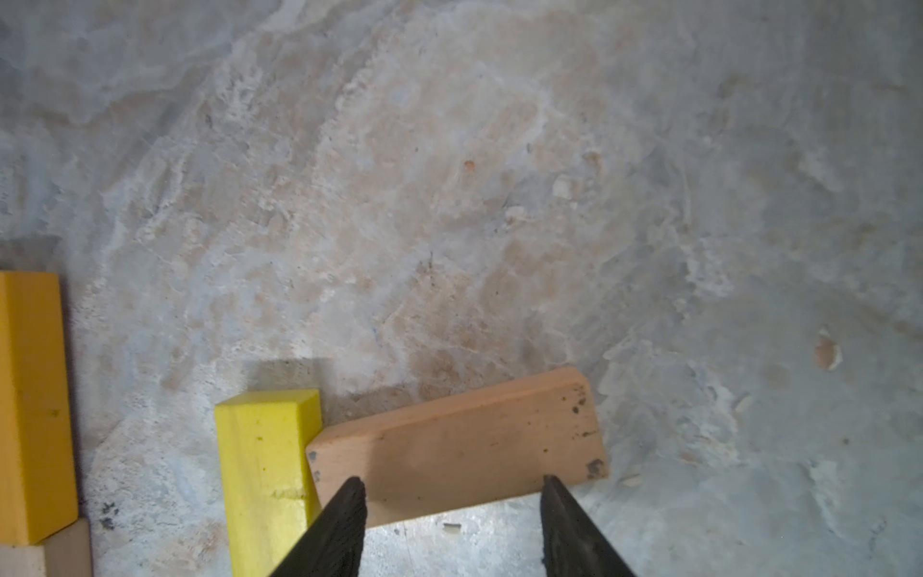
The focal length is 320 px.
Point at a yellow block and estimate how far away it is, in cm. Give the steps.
Position in the image: (267, 421)
Endpoints: (223, 487), (312, 480)
Size in the image = sqrt((312 - 223)**2 + (487 - 480)**2) = 89 px
Real size ~ 3.0 cm
Depth = focal length * real size / size in the image = 320 * 3.0 / 89 = 10.8 cm
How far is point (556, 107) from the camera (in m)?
0.10
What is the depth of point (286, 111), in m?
0.11
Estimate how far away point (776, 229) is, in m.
0.10
